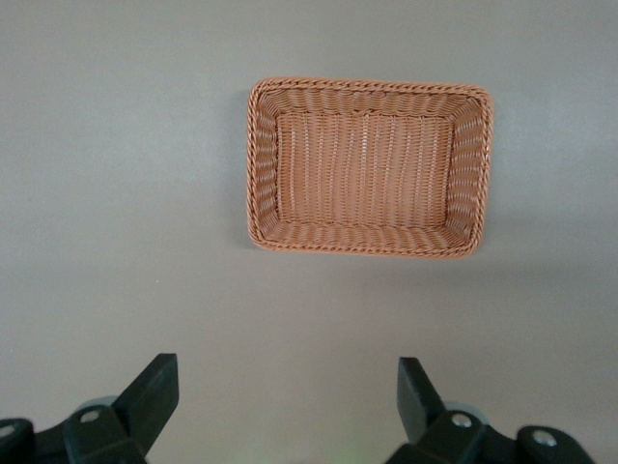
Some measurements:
real distance pixel [68, 56] to pixel [572, 73] - 0.778 m
pixel [572, 73] depth estimate - 0.567 m
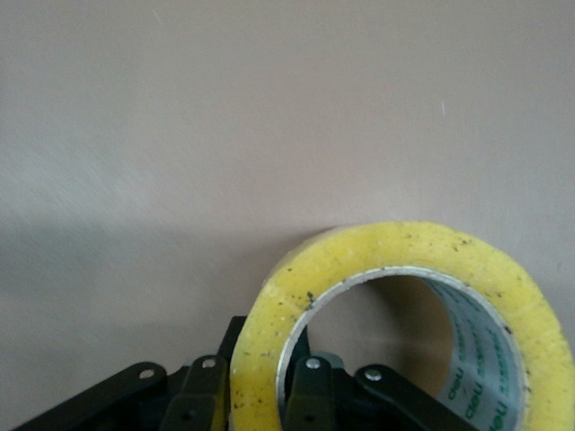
real distance pixel [243, 79] to pixel [491, 265] - 0.139 m
pixel [225, 85] depth estimate - 0.175 m
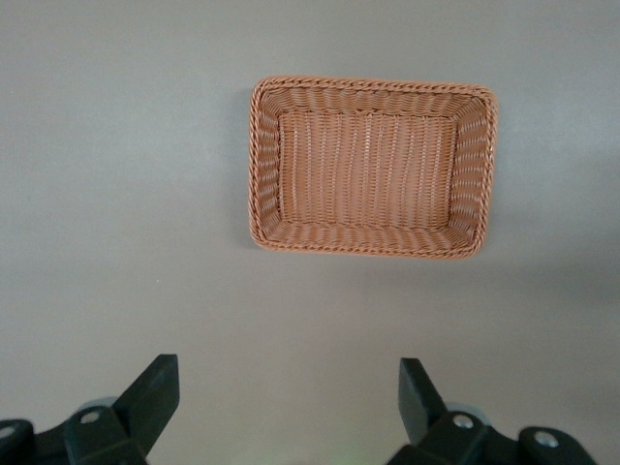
real distance pixel [555, 267] to pixel [317, 355] - 0.422 m
pixel [283, 312] depth estimate - 0.634 m
